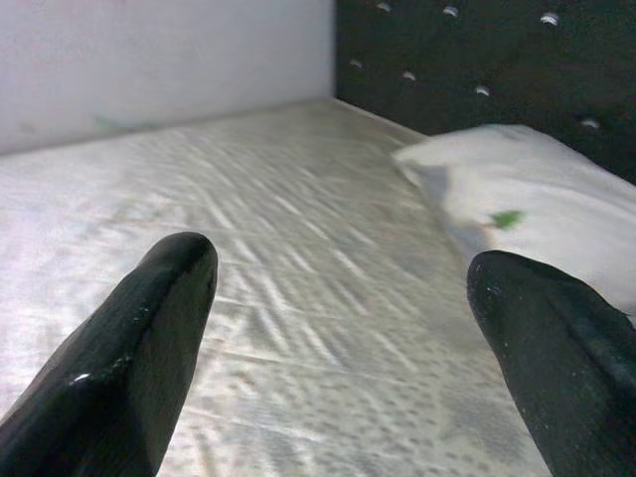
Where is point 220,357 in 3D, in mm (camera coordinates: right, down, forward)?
(-140, 166, 564)

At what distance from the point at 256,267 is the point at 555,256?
47.5 centimetres

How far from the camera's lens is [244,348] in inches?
22.72

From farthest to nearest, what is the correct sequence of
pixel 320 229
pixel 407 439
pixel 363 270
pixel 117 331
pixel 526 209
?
pixel 320 229 > pixel 363 270 > pixel 526 209 > pixel 407 439 > pixel 117 331

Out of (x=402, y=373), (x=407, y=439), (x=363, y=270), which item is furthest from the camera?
(x=363, y=270)

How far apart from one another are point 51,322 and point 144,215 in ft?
1.057

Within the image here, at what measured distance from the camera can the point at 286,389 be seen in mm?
520

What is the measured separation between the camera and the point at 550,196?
2.072 ft

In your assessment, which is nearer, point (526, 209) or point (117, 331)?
point (117, 331)

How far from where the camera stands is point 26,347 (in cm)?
57.7

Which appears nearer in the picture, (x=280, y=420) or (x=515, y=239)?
(x=280, y=420)

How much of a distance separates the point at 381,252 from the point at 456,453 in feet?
1.274

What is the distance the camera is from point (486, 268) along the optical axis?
0.309 feet

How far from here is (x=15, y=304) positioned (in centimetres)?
65.2

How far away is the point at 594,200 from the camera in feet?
1.992

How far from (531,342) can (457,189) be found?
72.1 centimetres

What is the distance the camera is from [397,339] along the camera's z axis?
59.0cm

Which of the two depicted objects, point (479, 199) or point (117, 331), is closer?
point (117, 331)

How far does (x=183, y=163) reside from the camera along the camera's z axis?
3.663ft

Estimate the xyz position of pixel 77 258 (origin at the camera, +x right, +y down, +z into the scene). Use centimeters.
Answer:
(-45.7, 3.8, 75.3)

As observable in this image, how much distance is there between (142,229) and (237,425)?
1.679 feet

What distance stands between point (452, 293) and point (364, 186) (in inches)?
16.30

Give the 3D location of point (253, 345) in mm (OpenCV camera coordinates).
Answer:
(-95, 154, 580)
